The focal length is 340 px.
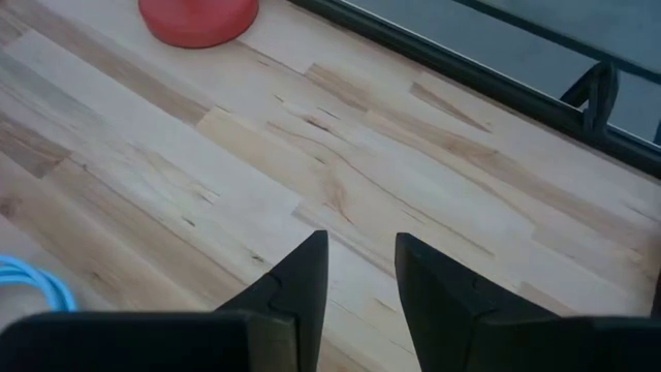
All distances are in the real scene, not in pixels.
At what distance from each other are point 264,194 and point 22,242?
0.229 metres

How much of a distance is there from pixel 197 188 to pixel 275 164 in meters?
0.082

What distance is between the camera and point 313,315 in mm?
75

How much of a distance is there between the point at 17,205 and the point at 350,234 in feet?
1.079

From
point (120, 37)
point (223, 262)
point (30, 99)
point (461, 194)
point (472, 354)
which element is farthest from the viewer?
point (120, 37)

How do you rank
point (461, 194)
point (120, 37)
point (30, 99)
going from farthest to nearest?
point (120, 37), point (30, 99), point (461, 194)

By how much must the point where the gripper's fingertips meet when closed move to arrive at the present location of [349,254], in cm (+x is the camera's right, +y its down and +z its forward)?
(0.8, 4.4, 20.7)

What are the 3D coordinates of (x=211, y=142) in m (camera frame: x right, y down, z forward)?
(-0.129, -0.050, 0.362)

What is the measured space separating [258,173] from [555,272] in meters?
0.305

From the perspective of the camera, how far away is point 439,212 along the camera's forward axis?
0.336 m

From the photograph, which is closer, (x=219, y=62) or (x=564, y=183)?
(x=564, y=183)

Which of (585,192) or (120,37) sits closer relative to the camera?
(585,192)

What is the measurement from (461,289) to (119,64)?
1.546 ft

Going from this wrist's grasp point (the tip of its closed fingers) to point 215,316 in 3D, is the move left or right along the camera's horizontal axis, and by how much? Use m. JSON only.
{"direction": "left", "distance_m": 0.023}

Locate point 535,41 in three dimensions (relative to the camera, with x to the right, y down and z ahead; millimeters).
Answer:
(992, -708, 1604)

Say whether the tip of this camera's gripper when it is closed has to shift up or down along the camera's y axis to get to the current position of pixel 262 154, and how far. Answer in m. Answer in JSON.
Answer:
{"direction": "up", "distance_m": 0.055}

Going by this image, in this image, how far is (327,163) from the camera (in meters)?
0.355

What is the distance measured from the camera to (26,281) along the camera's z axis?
274mm

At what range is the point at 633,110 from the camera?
146.4 cm

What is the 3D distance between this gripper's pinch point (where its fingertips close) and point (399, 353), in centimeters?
21.7

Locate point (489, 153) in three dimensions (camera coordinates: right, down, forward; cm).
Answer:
(17.4, -3.8, 36.5)

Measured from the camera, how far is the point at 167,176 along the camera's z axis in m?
0.344

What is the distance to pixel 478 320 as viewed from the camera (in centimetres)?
5.6

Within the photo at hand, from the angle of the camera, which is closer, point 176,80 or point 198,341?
point 198,341

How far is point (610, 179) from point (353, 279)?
0.980 ft

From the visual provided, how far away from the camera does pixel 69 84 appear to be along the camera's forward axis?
39.0 centimetres

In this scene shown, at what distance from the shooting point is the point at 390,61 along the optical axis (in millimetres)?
415
